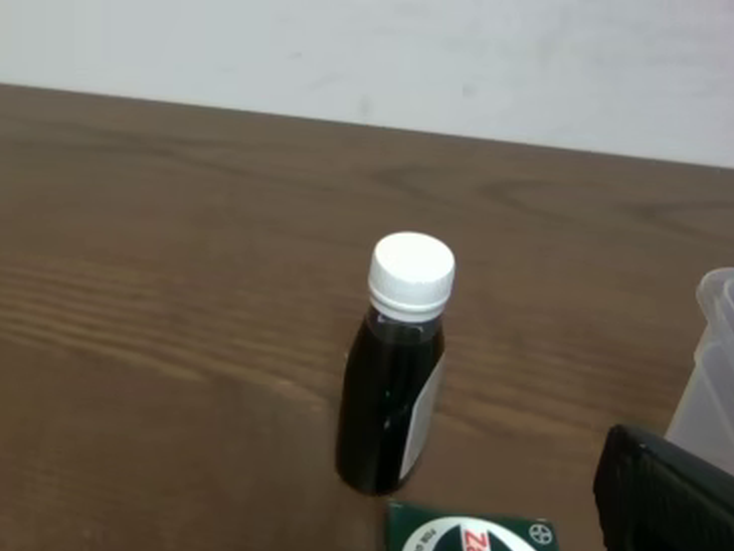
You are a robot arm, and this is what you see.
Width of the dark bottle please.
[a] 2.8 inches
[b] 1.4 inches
[b]
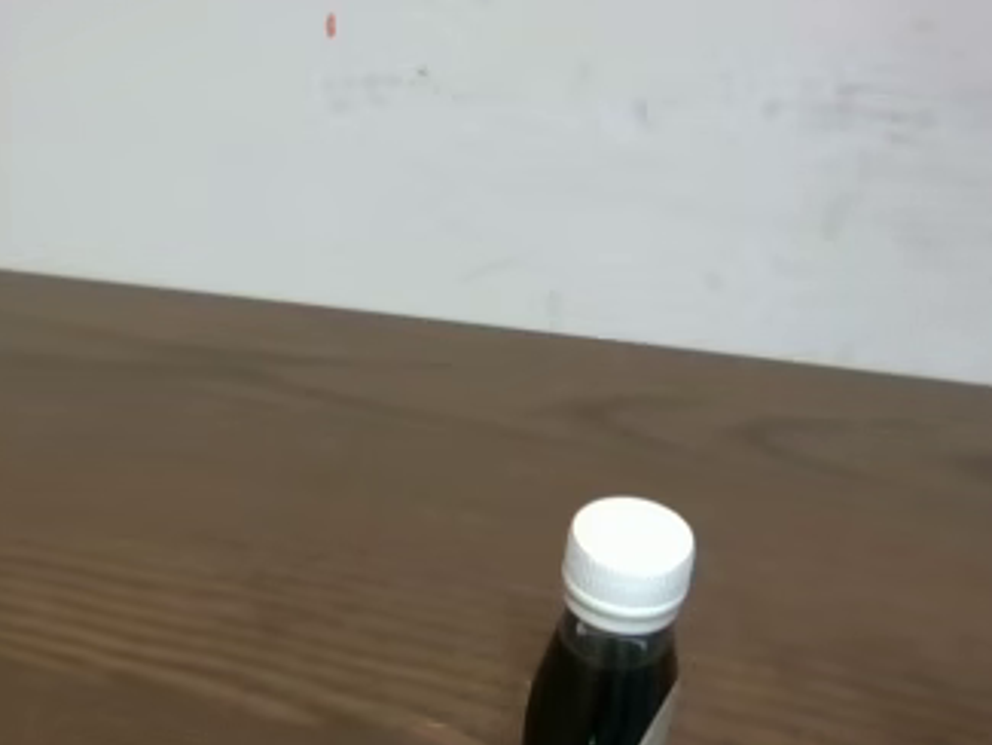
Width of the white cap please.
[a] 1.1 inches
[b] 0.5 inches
[a]
